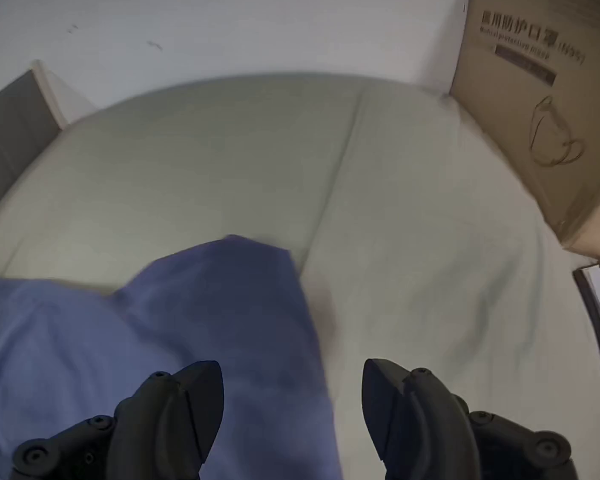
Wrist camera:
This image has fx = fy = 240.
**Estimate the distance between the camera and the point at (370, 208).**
It's roughly 23.4cm from the lens.

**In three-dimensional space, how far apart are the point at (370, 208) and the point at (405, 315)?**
Around 11.1cm, point to point.

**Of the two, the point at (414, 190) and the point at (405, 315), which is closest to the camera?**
The point at (405, 315).

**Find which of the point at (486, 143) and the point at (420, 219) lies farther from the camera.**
The point at (486, 143), by depth.

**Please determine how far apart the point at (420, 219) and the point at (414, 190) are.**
Somewhere around 4.6cm.

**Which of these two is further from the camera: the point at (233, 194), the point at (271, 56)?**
The point at (271, 56) is the more distant one.

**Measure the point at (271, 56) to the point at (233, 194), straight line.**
About 58.2cm apart.

